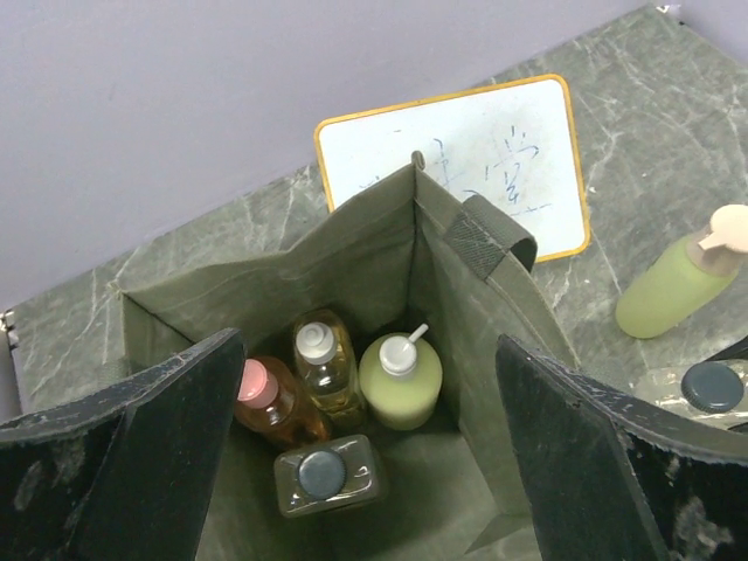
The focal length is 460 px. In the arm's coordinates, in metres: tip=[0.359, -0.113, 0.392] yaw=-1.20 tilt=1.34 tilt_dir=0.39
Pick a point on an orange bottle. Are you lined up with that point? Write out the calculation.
Orange bottle: at (274, 408)
Spot straight below the gripper: (404, 463)
Offset right in the picture ≈ -0.095 m
Offset up in the picture ≈ 0.023 m
Picture right, in the arm's axes = (cos(yaw), sin(yaw)) = (cos(-1.20), sin(-1.20)) = (0.362, -0.932)
Picture up, in the arm's axes = (-sin(yaw), cos(yaw)) = (0.932, 0.362)
Move = offset right · picture right + offset up · picture up = -0.095 · (0.362, -0.932) + 0.023 · (0.932, 0.362) = (-0.013, 0.097) m
Goal = tip + move = (0.359, -0.113) + (-0.013, 0.097) = (0.346, -0.016) m
Length of the move = √((-0.013)² + 0.097²) = 0.098 m
Lined up (within 0.02 m)? 0.098 ≥ 0.02, so no
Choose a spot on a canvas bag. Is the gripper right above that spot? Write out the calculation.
Canvas bag: at (406, 256)
Spot straight below the gripper: (404, 463)
Offset right in the picture ≈ 0.009 m
Offset up in the picture ≈ 0.142 m
Picture right, in the arm's axes = (cos(yaw), sin(yaw)) = (cos(-1.20), sin(-1.20)) = (0.362, -0.932)
Picture up, in the arm's axes = (-sin(yaw), cos(yaw)) = (0.932, 0.362)
Move = offset right · picture right + offset up · picture up = 0.009 · (0.362, -0.932) + 0.142 · (0.932, 0.362) = (0.136, 0.043) m
Goal = tip + move = (0.359, -0.113) + (0.136, 0.043) = (0.495, -0.070) m
Length of the move = √(0.136² + 0.043²) = 0.143 m
Lined up (within 0.02 m)? 0.143 ≥ 0.02, so no
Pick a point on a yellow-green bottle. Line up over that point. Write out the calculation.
Yellow-green bottle: at (699, 265)
Spot straight below the gripper: (404, 463)
Offset right in the picture ≈ 0.270 m
Offset up in the picture ≈ 0.151 m
Picture right, in the arm's axes = (cos(yaw), sin(yaw)) = (cos(-1.20), sin(-1.20)) = (0.362, -0.932)
Picture up, in the arm's axes = (-sin(yaw), cos(yaw)) = (0.932, 0.362)
Move = offset right · picture right + offset up · picture up = 0.270 · (0.362, -0.932) + 0.151 · (0.932, 0.362) = (0.238, -0.197) m
Goal = tip + move = (0.359, -0.113) + (0.238, -0.197) = (0.597, -0.310) m
Length of the move = √(0.238² + (-0.197)²) = 0.309 m
Lined up before moving (within 0.02 m)? 0.309 ≥ 0.02, so no
